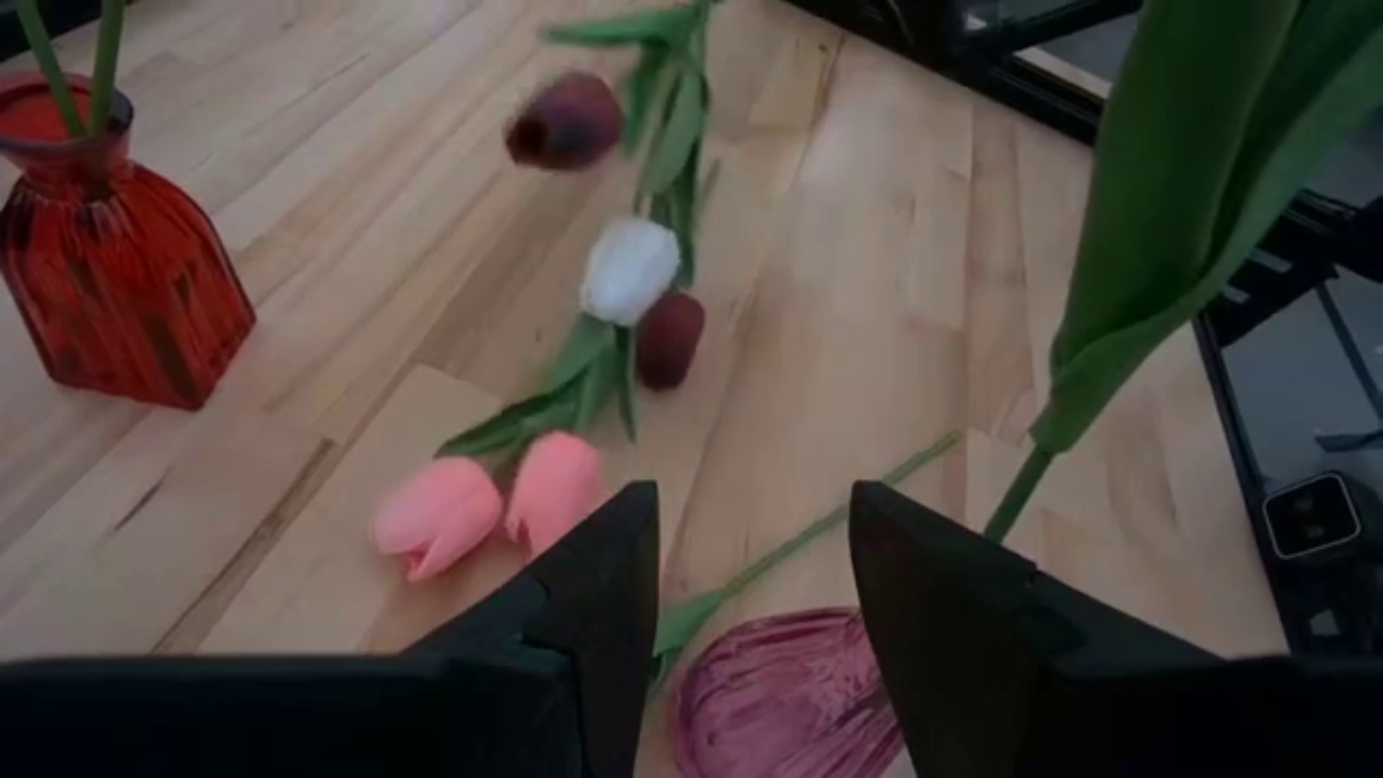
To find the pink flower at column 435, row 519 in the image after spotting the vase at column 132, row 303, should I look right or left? Right.
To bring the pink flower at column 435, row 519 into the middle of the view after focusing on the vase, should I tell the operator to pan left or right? Right.
